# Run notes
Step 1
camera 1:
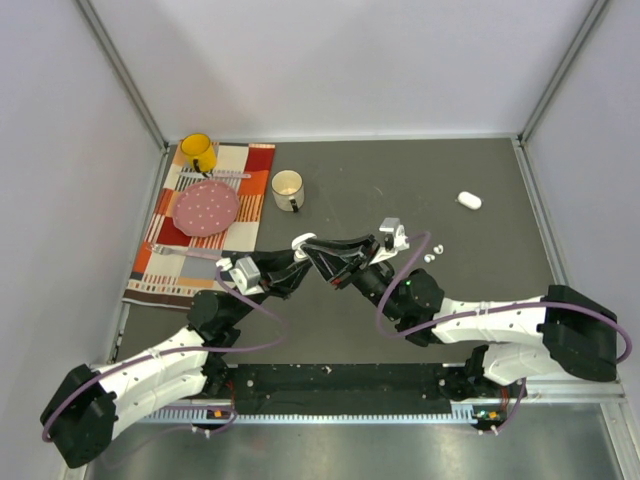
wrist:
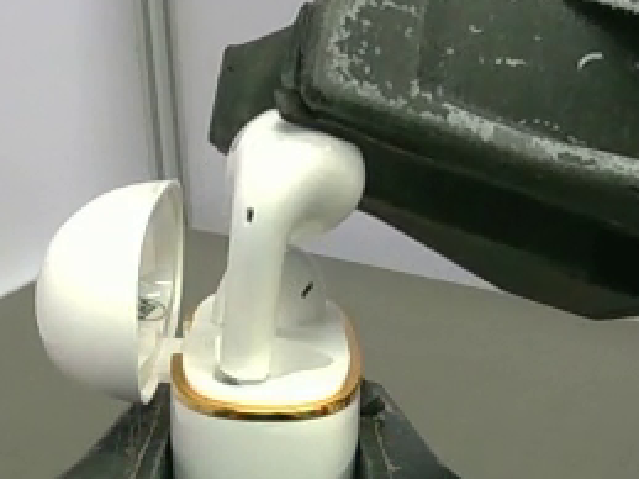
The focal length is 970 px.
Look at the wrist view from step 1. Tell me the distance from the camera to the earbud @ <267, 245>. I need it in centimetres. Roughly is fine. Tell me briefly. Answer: 10cm, roughly.
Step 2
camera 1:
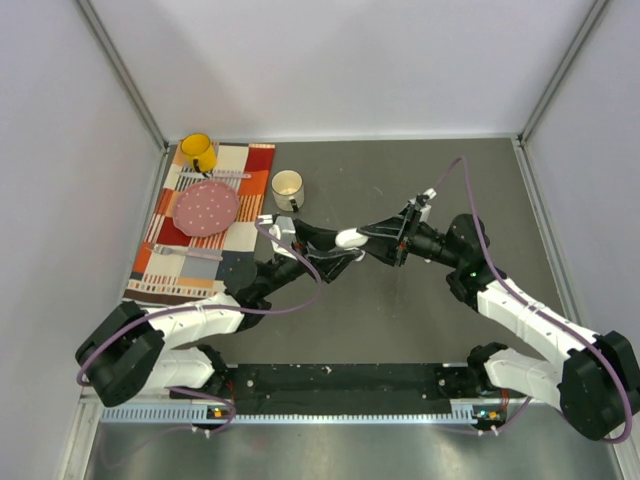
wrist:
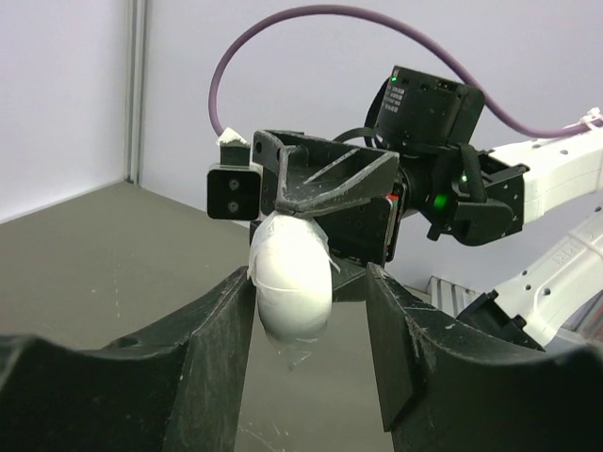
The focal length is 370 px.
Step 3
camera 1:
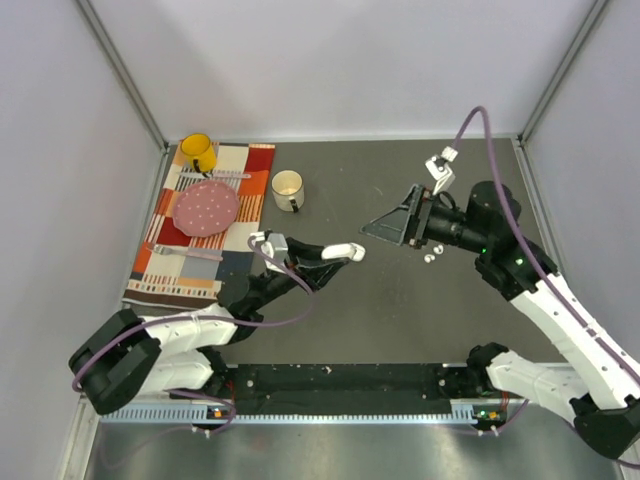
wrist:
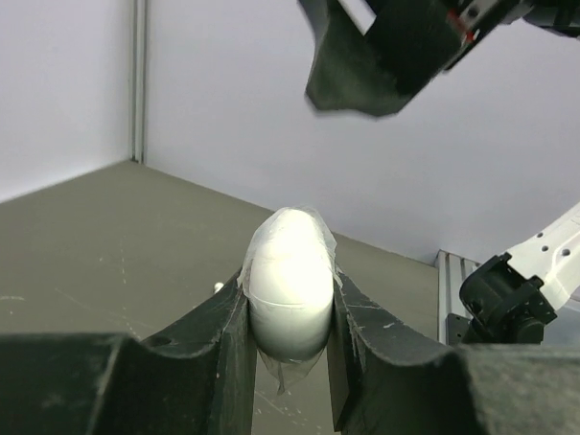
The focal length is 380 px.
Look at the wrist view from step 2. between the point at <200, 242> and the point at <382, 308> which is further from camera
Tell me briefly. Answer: I think the point at <200, 242>.
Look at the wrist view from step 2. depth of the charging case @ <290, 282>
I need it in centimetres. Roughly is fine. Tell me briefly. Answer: About 11cm.
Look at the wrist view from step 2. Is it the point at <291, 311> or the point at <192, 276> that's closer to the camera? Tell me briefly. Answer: The point at <291, 311>, it seems.
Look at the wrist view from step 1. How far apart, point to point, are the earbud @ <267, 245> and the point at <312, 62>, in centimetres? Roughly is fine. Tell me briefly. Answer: Close to 2cm.
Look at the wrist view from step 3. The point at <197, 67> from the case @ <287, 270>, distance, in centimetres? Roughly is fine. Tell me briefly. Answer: 79cm or so.
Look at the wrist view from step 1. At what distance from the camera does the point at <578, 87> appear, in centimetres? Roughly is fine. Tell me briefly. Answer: I'd say 11cm.
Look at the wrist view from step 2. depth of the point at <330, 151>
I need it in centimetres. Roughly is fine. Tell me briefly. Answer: The camera is 21cm from the point at <330, 151>.
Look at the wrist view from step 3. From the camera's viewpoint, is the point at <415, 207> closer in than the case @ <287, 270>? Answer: no
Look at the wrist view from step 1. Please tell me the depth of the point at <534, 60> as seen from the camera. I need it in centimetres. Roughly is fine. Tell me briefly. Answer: Approximately 11cm.
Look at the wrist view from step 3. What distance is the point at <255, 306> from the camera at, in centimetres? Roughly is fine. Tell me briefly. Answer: 11cm from the camera.
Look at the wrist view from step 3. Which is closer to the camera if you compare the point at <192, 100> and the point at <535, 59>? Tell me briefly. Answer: The point at <535, 59>, I think.
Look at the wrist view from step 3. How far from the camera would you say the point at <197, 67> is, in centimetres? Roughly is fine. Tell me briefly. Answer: Depth: 79cm.
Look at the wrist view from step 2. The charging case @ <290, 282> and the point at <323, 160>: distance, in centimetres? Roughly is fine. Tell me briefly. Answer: 12cm
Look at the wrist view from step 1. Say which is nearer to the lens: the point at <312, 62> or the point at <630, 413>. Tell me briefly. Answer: It's the point at <312, 62>.
